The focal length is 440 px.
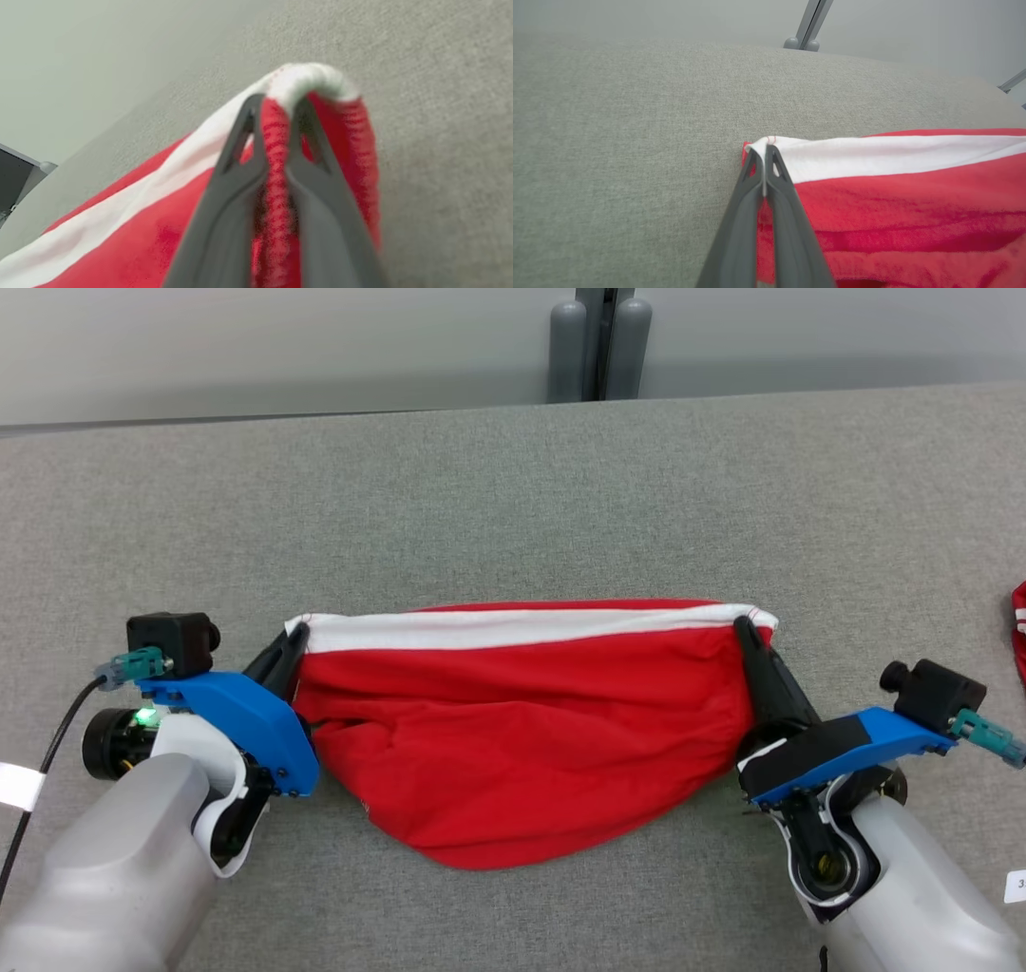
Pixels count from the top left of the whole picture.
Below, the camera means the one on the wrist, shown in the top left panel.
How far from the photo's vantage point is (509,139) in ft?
0.428

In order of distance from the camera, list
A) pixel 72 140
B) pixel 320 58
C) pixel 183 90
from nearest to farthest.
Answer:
pixel 320 58, pixel 183 90, pixel 72 140

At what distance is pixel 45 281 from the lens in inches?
8.88

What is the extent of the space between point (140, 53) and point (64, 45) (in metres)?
0.133

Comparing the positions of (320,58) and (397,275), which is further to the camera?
(320,58)

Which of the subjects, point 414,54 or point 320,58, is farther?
point 320,58

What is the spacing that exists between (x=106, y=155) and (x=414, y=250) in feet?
1.134

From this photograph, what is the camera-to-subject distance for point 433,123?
15.4 cm

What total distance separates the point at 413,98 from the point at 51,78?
0.809 m

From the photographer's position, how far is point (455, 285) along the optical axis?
0.124 m

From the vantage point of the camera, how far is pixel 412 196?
147 mm

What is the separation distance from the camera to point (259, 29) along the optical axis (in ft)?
1.028

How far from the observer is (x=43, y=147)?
1019mm

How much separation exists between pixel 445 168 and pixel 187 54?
25.88 inches

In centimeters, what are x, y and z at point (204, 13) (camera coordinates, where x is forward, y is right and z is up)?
(67.8, -8.4, 20.7)

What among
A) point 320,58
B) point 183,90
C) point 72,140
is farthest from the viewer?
point 72,140

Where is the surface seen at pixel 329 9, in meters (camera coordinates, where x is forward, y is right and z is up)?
(0.252, 0.043, 0.080)

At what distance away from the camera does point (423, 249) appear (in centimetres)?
13.6

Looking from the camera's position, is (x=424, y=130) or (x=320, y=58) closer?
(x=424, y=130)

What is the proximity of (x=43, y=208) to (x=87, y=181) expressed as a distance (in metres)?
0.104

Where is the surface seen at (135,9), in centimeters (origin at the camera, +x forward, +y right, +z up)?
(68.5, -19.2, 21.4)

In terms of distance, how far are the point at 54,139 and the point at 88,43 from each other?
33.3 cm

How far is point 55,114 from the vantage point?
0.926m
